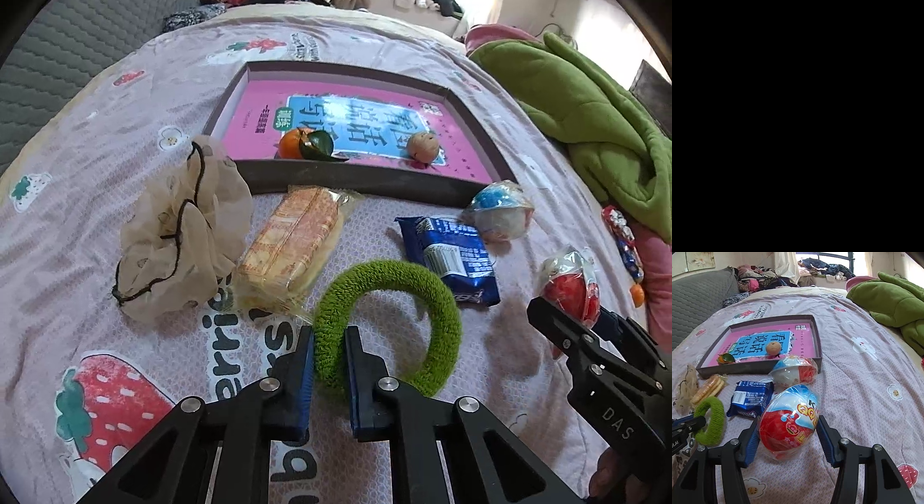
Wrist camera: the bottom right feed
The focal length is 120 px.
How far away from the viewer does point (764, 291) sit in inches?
46.90

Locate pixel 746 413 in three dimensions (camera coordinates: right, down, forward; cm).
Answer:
(-7.0, 4.8, 14.7)

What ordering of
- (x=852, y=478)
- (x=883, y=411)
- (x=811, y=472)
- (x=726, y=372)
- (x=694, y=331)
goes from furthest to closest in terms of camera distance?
1. (x=694, y=331)
2. (x=726, y=372)
3. (x=883, y=411)
4. (x=811, y=472)
5. (x=852, y=478)

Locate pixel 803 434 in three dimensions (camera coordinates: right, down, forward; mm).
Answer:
(5, 41, 81)

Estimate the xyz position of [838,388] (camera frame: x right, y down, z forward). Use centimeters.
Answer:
(6.6, 1.7, 18.6)

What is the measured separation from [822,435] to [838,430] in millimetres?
68

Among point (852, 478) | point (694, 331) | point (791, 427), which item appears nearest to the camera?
point (852, 478)

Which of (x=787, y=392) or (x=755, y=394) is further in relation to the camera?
(x=755, y=394)

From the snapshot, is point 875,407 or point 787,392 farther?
point 875,407

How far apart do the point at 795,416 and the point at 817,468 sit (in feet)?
0.280

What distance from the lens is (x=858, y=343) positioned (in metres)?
0.276

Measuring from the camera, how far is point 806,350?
0.258 meters

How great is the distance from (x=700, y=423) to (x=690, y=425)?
0.021 metres

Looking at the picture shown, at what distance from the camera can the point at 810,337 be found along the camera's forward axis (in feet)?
0.969

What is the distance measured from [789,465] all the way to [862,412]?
0.122 m

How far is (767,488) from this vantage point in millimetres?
88

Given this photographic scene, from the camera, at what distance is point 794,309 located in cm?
46.3

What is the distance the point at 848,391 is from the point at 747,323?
0.376 metres

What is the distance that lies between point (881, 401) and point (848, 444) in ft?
0.451

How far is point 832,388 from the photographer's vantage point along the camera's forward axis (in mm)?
188

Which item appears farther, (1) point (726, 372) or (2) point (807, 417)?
(1) point (726, 372)

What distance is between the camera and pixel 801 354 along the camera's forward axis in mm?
250

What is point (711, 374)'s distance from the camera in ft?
0.727
